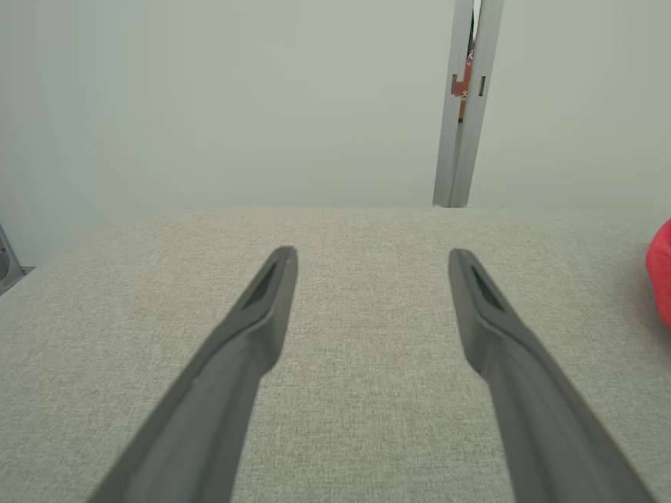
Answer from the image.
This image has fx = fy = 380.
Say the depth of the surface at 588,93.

67.0 cm from the camera.

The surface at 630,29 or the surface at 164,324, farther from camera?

The surface at 630,29 lies farther out.

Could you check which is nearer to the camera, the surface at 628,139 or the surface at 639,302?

The surface at 639,302 is in front.

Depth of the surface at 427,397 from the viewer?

Close to 23.5 cm.

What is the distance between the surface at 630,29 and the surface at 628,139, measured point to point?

Around 20.6 cm.

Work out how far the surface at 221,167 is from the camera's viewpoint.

Looks like 78.5 cm.

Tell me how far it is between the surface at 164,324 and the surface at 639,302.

~38.8 cm

